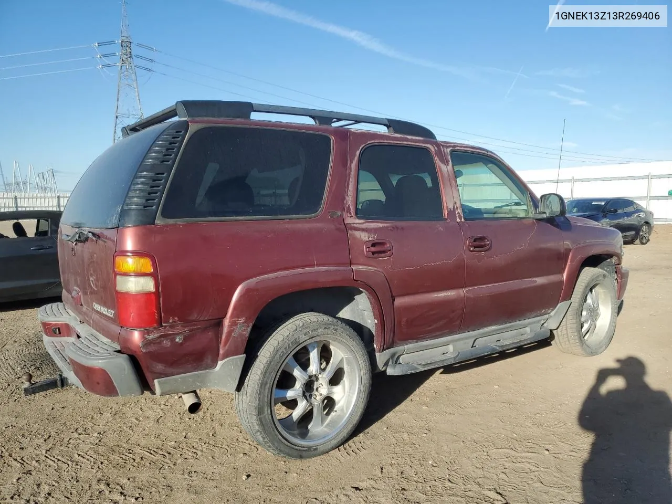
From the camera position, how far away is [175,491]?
8.75 ft

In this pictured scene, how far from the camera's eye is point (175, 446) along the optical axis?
3168 mm

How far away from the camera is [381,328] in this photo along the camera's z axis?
10.5 ft

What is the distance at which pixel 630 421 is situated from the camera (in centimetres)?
344

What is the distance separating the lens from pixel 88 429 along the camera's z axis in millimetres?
3381

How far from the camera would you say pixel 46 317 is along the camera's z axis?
3395 mm

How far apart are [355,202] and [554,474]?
199cm

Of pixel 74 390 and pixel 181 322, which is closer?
pixel 181 322

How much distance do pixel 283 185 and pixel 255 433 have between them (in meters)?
1.47

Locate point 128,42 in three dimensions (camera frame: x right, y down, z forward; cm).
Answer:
(-1438, -1452, 3388)

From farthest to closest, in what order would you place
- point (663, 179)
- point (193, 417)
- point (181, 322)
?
point (663, 179) > point (193, 417) > point (181, 322)

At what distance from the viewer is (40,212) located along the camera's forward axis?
6.85 m

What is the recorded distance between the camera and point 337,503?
2.57 metres

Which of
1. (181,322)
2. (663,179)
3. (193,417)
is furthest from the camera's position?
(663,179)

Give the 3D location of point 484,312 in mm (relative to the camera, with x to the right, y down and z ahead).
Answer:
(1146, 465, 3771)

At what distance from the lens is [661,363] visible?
459 cm

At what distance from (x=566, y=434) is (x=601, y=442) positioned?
211mm

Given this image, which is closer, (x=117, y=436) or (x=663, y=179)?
(x=117, y=436)

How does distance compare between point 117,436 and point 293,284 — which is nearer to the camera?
point 293,284

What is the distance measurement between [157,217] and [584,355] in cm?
425

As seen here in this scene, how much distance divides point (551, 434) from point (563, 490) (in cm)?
67

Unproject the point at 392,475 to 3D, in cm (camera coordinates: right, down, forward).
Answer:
(32, 129, 281)

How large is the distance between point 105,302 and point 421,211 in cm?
215
